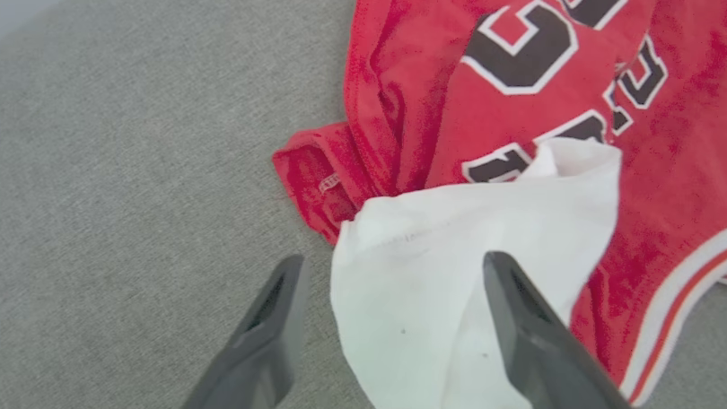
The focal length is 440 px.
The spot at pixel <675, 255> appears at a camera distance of 18.1 cm.
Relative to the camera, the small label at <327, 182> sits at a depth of 21.9 cm.
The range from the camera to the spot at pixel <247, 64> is 25.8 cm.
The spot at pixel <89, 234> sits 24.3 cm from the camera.
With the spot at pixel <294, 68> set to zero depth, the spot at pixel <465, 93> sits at -7.3 cm.
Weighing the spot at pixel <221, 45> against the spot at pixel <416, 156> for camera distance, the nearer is the spot at pixel <416, 156>.
